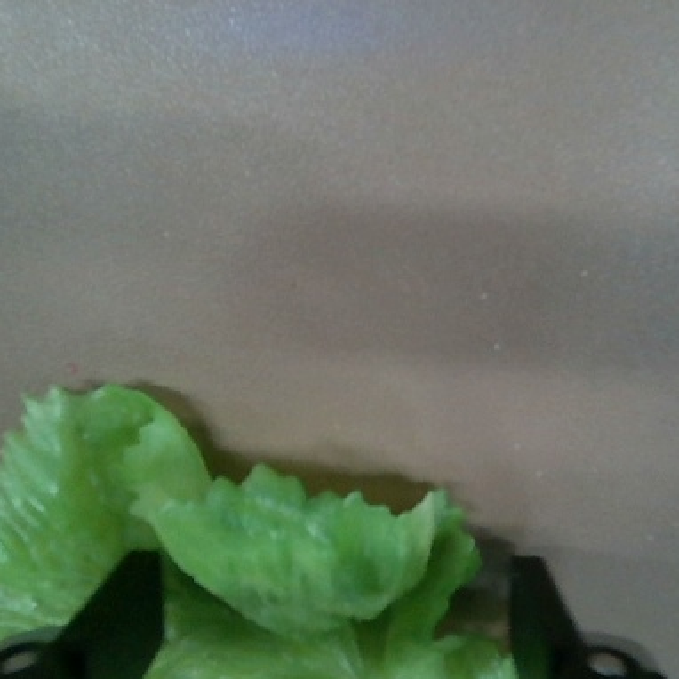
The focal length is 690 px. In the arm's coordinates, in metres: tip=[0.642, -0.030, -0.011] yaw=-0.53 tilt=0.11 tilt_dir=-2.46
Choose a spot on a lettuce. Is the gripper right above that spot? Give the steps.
Lettuce: at (297, 614)
Going straight down, the gripper lands at: (343, 580)
Gap right in the picture ≈ -0.006 m
Gap up in the picture ≈ 0.012 m (as if seen from straight overhead; perspective puts the point's pixel below the landing spot)
Picture right, in the arm's axes = (cos(yaw), sin(yaw)) = (cos(-0.53), sin(-0.53)) = (0.863, -0.506)
Picture up, in the arm's axes = (-sin(yaw), cos(yaw)) = (0.506, 0.863)
Move = gap right × picture right + gap up × picture up = -0.006 × (0.863, -0.506) + 0.012 × (0.506, 0.863) = (0.001, 0.013) m
New position = tip + move = (0.642, -0.030) + (0.001, 0.013) = (0.643, -0.017) m
Distance to move = √(0.001² + 0.013²) = 0.013 m
Lined up (within 0.02 m)? 0.013 < 0.02, so yes
